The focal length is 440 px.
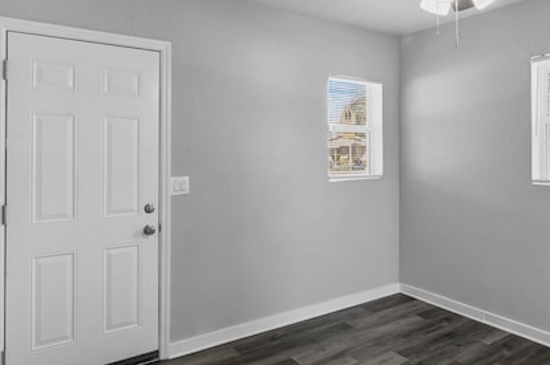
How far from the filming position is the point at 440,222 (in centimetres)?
390

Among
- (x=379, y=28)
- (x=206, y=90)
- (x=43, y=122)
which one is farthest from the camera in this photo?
(x=379, y=28)

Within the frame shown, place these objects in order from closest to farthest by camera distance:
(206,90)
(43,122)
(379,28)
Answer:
(43,122)
(206,90)
(379,28)

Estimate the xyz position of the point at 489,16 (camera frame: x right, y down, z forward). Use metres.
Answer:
(1.77, -1.37, 3.37)

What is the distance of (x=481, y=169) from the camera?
11.5 feet

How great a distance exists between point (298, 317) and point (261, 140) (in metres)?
1.54

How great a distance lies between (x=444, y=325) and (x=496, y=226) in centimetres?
92

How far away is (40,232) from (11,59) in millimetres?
1013

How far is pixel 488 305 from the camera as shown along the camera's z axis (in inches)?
139

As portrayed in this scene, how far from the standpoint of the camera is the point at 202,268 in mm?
3288

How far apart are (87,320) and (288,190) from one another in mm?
1684

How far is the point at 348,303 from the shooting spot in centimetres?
403

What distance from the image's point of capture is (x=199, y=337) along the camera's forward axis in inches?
130

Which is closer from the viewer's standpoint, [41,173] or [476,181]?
[41,173]

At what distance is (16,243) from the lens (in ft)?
8.83

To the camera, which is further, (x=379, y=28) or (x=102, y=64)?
(x=379, y=28)

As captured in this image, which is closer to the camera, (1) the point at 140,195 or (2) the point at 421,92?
(1) the point at 140,195

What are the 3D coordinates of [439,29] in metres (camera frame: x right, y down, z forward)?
(1.50, -1.39, 3.77)

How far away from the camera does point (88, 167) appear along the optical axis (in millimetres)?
2850

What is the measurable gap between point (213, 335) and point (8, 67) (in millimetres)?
2193

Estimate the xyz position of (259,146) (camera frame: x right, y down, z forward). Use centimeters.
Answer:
(-11, -29, 349)

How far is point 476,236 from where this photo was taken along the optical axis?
358 centimetres

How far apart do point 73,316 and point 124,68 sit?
1.59 m
